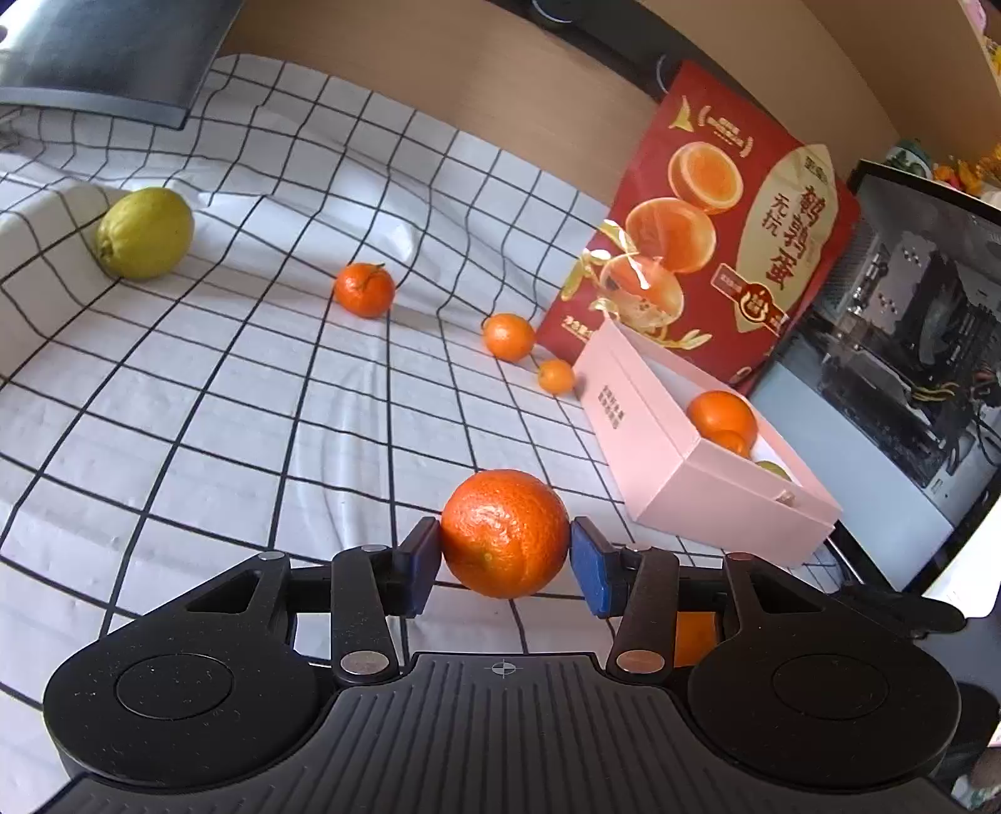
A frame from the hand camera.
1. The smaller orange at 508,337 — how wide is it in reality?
Approx. 4.3 cm
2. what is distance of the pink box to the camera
Approx. 26.1 cm
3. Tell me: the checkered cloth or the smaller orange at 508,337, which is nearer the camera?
The checkered cloth
